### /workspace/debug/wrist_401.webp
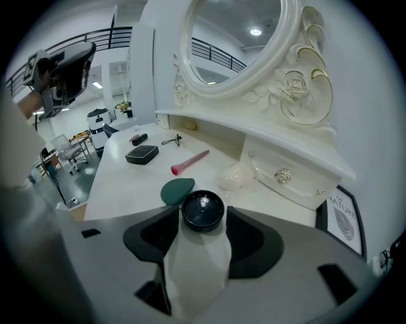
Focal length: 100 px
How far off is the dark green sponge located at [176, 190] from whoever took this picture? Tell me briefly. The depth is 133 mm.
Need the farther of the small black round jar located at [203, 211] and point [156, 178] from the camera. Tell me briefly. Point [156, 178], it's more distant.
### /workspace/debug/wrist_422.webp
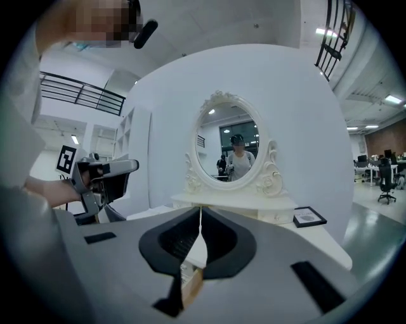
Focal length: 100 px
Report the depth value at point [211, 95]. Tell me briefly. The camera is 631 mm from point [211, 95].
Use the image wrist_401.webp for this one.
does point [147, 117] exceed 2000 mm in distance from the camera No.
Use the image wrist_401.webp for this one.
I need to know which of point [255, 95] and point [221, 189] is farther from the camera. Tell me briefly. Point [255, 95] sits farther back.
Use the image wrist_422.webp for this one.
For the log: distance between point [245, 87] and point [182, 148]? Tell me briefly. Close to 694 mm.
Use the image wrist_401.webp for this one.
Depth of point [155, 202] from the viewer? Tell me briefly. It's 124 mm away.
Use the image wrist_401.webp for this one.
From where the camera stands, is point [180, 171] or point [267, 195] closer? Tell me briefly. Point [267, 195], it seems.
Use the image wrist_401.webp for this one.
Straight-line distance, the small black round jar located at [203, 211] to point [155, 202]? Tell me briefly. Just about 75 mm.
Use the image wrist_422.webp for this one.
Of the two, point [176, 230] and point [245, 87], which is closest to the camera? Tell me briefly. point [176, 230]
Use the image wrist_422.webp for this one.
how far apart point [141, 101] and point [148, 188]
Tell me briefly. Close to 1610 mm.
